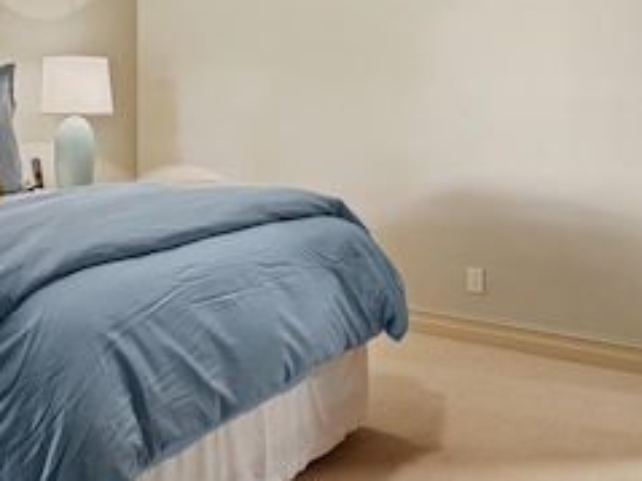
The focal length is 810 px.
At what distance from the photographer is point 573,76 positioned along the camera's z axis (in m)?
3.83

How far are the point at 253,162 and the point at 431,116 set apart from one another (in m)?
1.06

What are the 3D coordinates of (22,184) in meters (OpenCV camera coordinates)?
(-1.25, -0.23, 3.21)

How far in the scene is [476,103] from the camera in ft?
13.3

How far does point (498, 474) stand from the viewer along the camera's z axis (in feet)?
9.11

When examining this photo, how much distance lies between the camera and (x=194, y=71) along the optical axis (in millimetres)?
4751

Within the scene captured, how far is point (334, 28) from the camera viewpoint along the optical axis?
4298 mm

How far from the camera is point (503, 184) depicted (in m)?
4.04

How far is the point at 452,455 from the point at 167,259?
134cm

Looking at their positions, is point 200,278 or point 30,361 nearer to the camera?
point 30,361

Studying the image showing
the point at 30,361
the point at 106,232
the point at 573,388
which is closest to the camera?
the point at 30,361

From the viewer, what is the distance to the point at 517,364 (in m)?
3.91

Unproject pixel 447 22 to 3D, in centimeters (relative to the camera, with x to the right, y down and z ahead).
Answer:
(59, -107, 404)

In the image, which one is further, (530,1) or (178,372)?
(530,1)

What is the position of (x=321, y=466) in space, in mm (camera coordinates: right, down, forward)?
(-27, 699, 2724)

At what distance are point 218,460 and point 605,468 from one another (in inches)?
52.9

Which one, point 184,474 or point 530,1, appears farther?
point 530,1

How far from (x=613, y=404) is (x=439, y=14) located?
6.14 feet

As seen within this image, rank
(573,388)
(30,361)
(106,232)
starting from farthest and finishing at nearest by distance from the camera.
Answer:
(573,388) → (106,232) → (30,361)

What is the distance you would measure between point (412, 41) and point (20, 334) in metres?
2.99

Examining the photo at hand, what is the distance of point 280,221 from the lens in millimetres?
2563

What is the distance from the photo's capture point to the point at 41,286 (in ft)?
5.57

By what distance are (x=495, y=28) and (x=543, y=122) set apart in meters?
0.49
